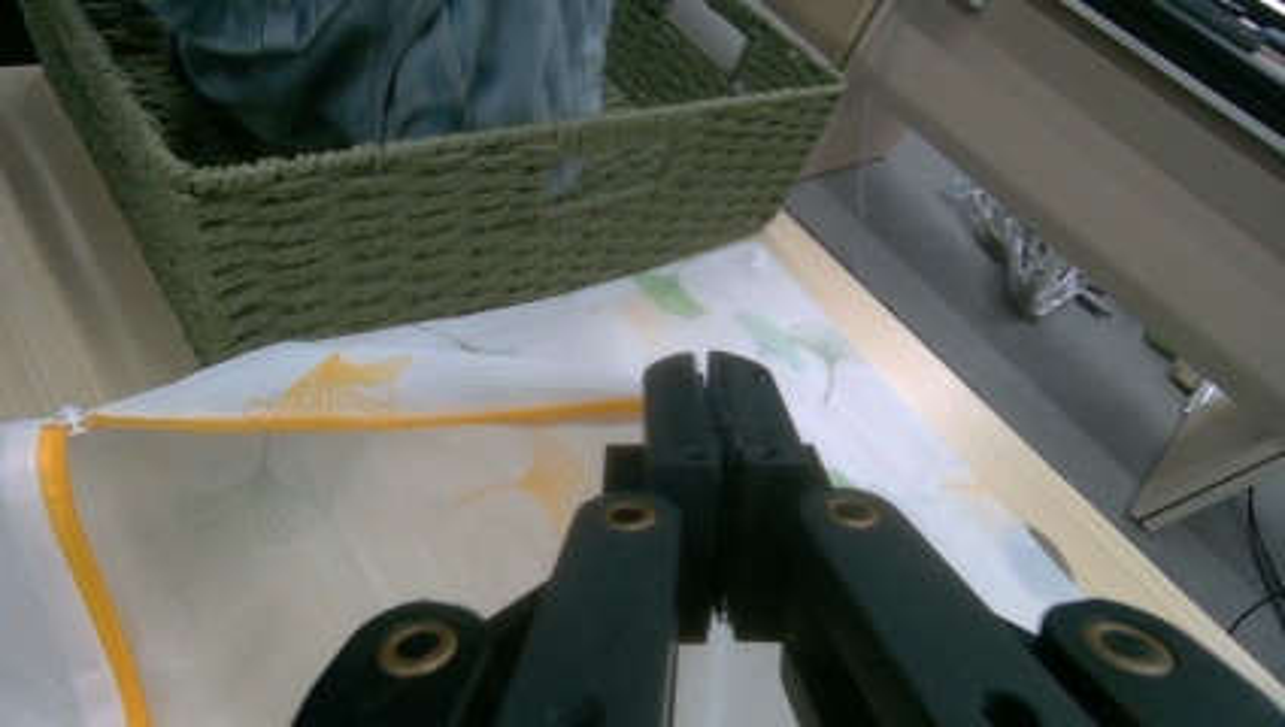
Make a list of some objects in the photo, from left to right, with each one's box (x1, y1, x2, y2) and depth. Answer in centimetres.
1. white mesh laundry bag: [0, 242, 1076, 727], 24.0 cm
2. green woven basket: [21, 0, 843, 364], 22.4 cm
3. blue cloth: [145, 0, 612, 148], 27.8 cm
4. clear plastic bag: [946, 179, 1085, 318], 174.1 cm

